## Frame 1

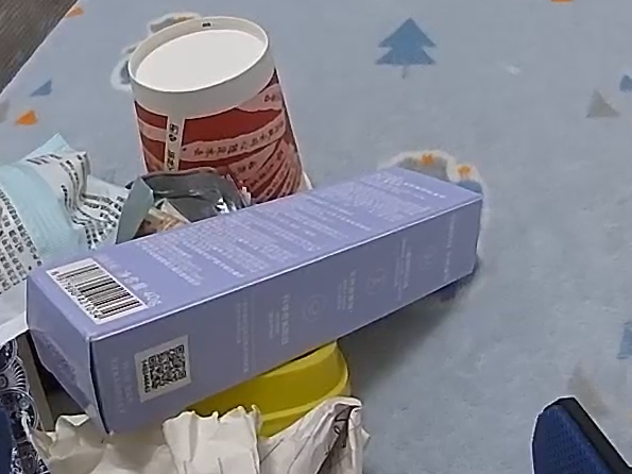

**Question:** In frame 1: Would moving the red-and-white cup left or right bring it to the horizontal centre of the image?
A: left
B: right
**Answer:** B: right

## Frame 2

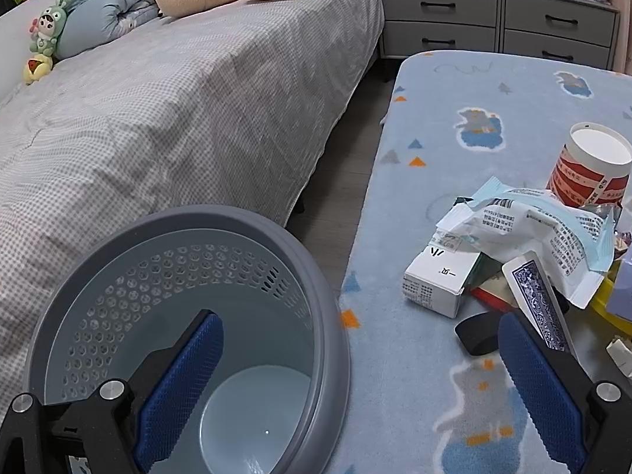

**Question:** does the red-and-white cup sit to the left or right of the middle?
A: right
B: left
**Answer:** A: right

